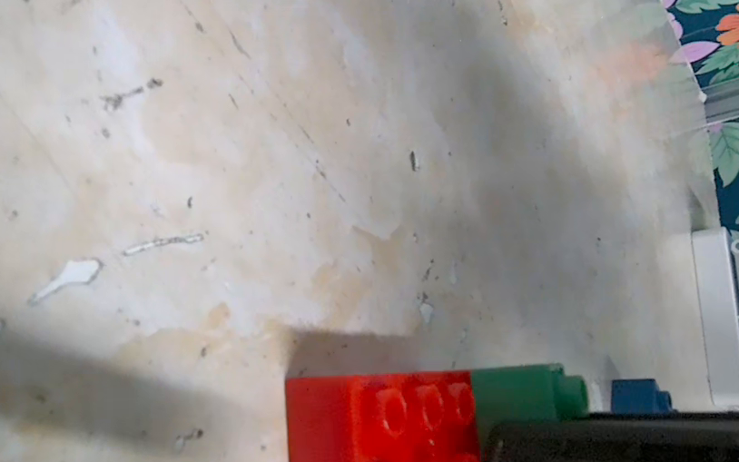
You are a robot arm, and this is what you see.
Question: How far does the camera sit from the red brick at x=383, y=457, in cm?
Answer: 13cm.

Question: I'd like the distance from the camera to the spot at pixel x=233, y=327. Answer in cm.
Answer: 13cm.

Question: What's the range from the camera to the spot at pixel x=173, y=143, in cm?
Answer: 12cm.

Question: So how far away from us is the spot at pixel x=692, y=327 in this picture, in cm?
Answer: 55cm.

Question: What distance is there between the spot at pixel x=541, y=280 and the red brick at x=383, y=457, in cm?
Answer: 17cm.

